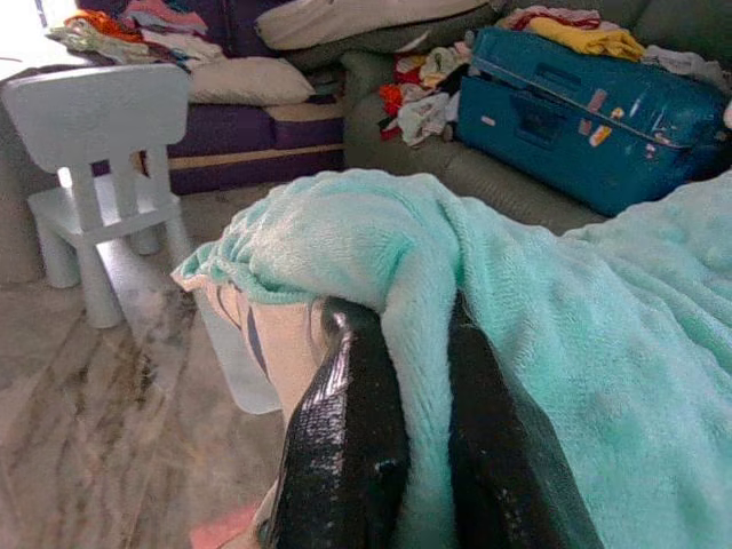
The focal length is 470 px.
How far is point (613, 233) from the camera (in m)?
0.217
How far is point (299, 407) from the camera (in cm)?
6.5
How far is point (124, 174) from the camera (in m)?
1.129
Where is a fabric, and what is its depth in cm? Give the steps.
Position in the image: (619, 45)
Edge pixels: (532, 30), (643, 48)
Size in pixels = sqrt((643 - 532)**2 + (48 - 30)**2) = 112 px
True size ~ 27.5 cm
Distance = focal length * true size / size in pixels = 470 * 27.5 / 112 = 115.4 cm
